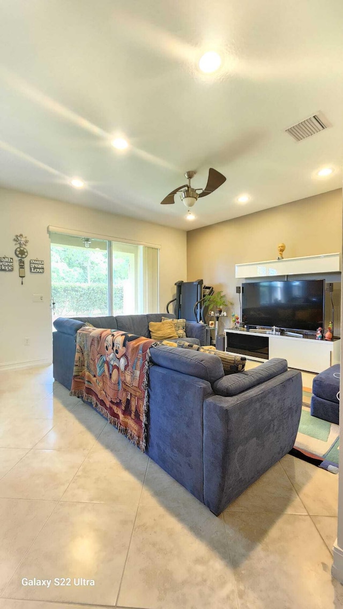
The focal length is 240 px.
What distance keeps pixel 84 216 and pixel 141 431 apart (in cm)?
389

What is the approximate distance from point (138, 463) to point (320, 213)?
4139mm

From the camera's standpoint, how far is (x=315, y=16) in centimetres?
135

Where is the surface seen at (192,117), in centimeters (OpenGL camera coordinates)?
(18, 164, -211)

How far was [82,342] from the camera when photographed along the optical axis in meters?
2.42

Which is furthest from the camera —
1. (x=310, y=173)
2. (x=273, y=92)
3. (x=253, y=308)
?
(x=253, y=308)

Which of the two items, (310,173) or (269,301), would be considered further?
(269,301)

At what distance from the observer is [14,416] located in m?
2.24

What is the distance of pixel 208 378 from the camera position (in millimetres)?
1302

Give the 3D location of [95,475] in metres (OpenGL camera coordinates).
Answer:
(-0.48, -1.08, -1.53)

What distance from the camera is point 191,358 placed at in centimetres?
138

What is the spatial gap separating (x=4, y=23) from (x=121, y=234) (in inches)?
135

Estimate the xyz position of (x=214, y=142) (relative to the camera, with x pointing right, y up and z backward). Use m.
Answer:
(0.44, 1.65, -2.46)

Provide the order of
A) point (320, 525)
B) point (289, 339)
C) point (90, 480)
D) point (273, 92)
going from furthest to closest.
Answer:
1. point (289, 339)
2. point (273, 92)
3. point (90, 480)
4. point (320, 525)

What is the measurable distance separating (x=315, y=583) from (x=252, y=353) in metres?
3.45

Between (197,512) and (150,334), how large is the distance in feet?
9.64

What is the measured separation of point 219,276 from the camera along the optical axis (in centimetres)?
526

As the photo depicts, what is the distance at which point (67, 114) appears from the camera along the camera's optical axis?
6.79 ft

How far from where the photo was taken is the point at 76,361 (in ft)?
8.02

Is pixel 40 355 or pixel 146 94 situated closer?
pixel 146 94

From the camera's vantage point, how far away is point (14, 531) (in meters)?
1.17

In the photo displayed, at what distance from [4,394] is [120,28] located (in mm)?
3377

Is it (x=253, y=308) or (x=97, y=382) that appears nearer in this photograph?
(x=97, y=382)
